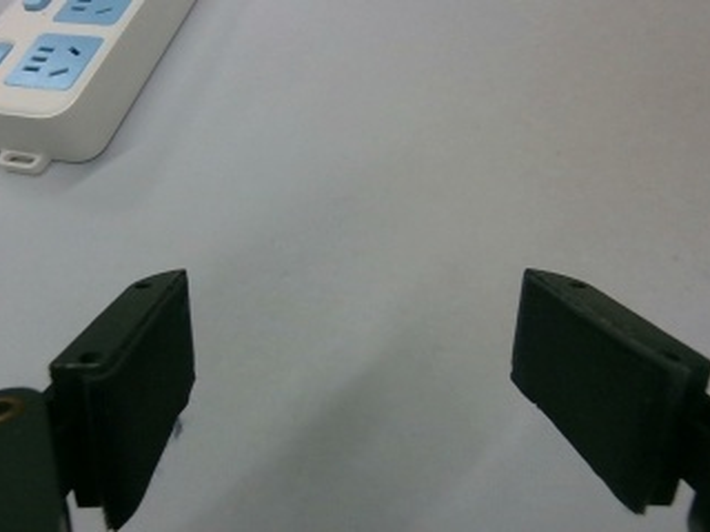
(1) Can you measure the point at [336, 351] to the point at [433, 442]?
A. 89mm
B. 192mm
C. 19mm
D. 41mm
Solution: D.
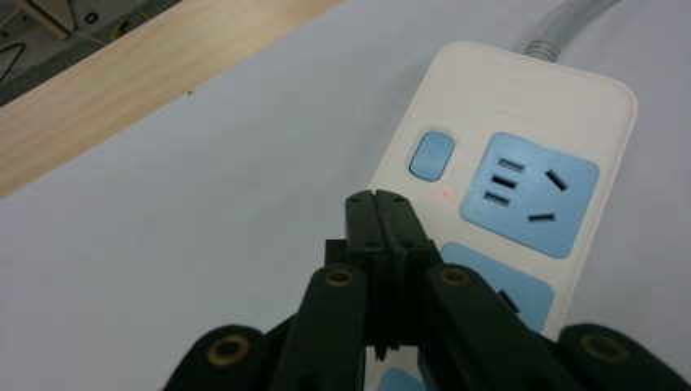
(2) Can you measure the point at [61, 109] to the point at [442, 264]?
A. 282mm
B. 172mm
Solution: A.
